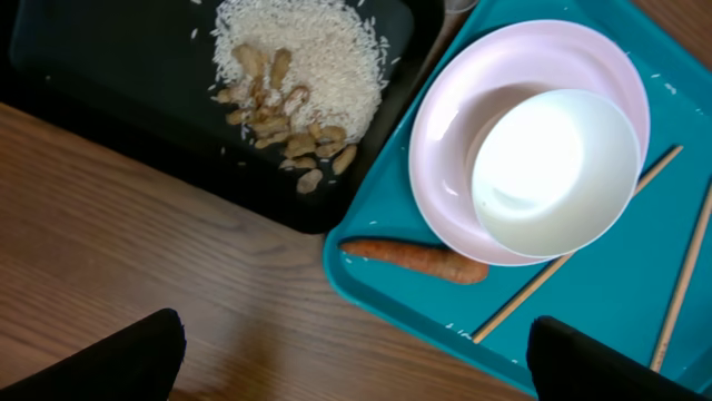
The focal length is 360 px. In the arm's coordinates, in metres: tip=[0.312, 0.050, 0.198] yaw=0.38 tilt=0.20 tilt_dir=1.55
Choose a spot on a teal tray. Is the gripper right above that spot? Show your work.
Teal tray: pixel (606, 294)
Going straight down, the gripper lands at: (337, 175)
Gap right in the picture ≈ 0.254 m
Gap up in the picture ≈ -0.118 m
Picture right, in the arm's axes = (cos(yaw), sin(yaw)) = (cos(0.38), sin(0.38)) = (0.929, 0.371)
Picture up, in the arm's axes = (-sin(yaw), cos(yaw)) = (-0.371, 0.929)
Move = gap right × picture right + gap up × picture up = 0.254 × (0.929, 0.371) + (-0.118) × (-0.371, 0.929) = (0.280, -0.015) m
Goal = tip + move = (0.312, 0.050) + (0.280, -0.015) = (0.592, 0.035) m
Length of the move = √(0.280² + (-0.015)²) = 0.280 m
Lined up (within 0.02 m)? 0.280 ≥ 0.02, so no
